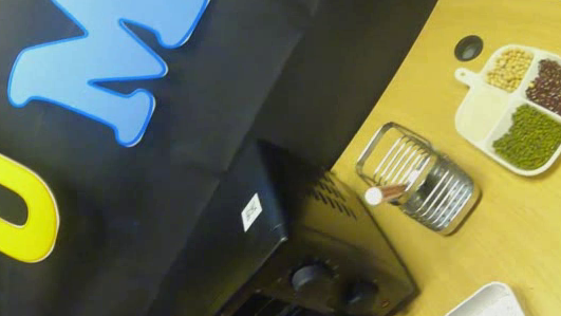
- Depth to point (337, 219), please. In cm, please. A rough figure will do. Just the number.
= 35
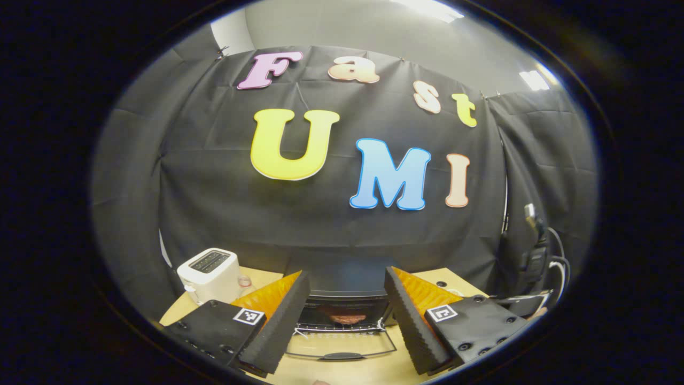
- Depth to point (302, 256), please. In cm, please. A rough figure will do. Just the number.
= 50
